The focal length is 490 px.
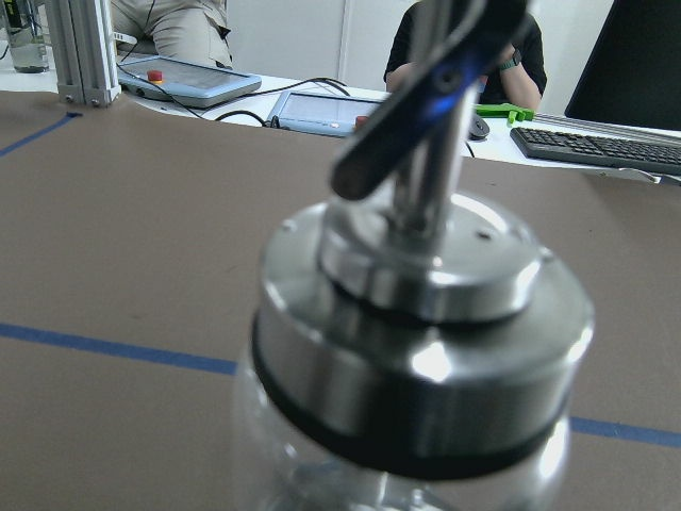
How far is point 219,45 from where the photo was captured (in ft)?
4.830

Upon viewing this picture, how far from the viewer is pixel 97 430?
23.4cm

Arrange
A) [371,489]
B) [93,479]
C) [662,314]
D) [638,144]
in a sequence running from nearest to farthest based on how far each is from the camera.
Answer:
[371,489] → [93,479] → [662,314] → [638,144]

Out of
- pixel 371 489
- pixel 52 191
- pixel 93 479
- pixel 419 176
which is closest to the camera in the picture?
pixel 419 176

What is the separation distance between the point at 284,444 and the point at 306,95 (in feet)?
3.186

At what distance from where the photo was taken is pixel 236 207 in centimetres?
43.9

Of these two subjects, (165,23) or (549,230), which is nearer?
(549,230)

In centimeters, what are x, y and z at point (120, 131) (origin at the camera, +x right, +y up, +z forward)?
(-25.2, 14.0, 56.1)

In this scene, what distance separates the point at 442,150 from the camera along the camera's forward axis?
81 millimetres

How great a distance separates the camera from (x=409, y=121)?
0.077 meters

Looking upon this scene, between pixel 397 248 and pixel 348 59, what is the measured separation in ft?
8.125

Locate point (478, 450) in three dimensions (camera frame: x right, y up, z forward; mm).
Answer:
(27, -38, 96)

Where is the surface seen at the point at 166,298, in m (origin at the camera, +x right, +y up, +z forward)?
(-0.114, -0.029, 0.322)

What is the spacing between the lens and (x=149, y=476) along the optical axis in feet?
0.713

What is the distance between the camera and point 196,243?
38.1 cm

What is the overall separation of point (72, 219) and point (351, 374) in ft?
1.230

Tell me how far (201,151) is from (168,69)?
0.665m

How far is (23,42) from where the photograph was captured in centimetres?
104.4

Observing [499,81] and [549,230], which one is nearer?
[549,230]

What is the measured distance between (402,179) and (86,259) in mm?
325

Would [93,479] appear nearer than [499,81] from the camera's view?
Yes

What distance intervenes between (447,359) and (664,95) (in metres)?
0.756

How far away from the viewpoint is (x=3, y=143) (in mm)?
498
